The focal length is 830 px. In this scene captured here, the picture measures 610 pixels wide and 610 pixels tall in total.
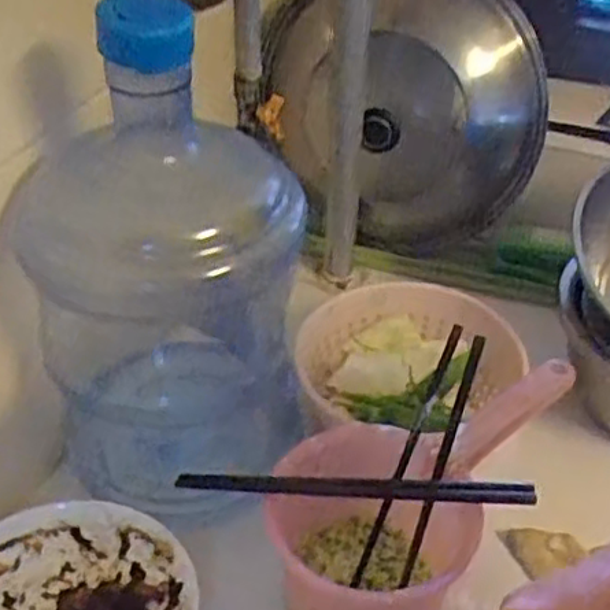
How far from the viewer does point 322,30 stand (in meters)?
0.772

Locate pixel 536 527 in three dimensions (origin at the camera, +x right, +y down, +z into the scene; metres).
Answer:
(0.191, 0.183, 0.668)

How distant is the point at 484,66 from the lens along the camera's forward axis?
888mm

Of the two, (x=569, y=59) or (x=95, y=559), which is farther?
(x=569, y=59)

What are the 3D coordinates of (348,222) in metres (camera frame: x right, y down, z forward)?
(0.050, -0.090, 0.930)

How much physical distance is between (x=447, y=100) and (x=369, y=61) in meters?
0.117

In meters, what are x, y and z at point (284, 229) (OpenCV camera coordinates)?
(-0.014, -0.052, 0.585)

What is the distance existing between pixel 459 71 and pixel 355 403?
1.227 feet

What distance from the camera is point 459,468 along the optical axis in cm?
58.1

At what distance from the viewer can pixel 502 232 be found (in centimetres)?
94.4

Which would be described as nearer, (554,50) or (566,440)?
(566,440)

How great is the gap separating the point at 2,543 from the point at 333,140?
1.593ft

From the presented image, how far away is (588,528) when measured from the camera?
0.670m

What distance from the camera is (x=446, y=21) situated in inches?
32.56

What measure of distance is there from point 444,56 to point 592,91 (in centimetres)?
25.6

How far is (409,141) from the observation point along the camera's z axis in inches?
35.04

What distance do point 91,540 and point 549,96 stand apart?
702 mm

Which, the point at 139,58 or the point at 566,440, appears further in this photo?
the point at 566,440

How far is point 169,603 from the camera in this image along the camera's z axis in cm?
61.3

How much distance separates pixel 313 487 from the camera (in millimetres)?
559

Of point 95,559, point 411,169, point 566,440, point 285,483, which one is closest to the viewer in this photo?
point 285,483

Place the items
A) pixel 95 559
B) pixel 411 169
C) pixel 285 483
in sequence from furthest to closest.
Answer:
1. pixel 411 169
2. pixel 95 559
3. pixel 285 483

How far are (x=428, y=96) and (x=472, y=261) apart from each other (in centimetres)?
19.5
